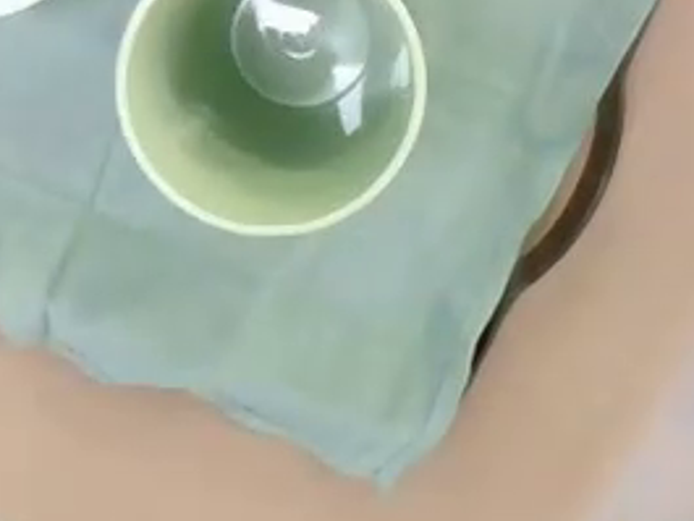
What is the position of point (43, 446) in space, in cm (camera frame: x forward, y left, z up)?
(49.3, 16.6, -10.0)

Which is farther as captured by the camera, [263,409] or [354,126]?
[263,409]

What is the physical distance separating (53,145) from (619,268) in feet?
0.910

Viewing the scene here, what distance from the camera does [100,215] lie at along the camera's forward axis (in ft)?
1.431

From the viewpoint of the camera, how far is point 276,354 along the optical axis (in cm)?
45.3

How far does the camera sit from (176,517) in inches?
19.95

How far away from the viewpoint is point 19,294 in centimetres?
43.5

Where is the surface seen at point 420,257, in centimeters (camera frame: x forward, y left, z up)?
(44.3, -3.4, 0.1)

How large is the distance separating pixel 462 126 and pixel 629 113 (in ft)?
0.261

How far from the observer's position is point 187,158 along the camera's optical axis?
30.8cm

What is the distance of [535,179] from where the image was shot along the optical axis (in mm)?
429

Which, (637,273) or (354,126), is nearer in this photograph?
(354,126)

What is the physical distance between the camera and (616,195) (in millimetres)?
440

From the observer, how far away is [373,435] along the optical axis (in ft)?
1.522

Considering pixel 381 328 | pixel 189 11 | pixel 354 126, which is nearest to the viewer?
pixel 189 11

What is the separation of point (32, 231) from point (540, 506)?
0.302 m

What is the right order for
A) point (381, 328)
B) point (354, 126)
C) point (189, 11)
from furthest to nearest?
point (381, 328) > point (354, 126) > point (189, 11)

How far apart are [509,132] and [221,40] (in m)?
0.135

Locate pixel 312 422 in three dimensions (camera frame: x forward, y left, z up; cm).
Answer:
(46.8, 1.7, -8.1)

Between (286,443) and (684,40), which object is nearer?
(684,40)

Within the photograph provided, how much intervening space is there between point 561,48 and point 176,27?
18.2 cm

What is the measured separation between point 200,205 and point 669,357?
0.289 metres

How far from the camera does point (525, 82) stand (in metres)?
0.417
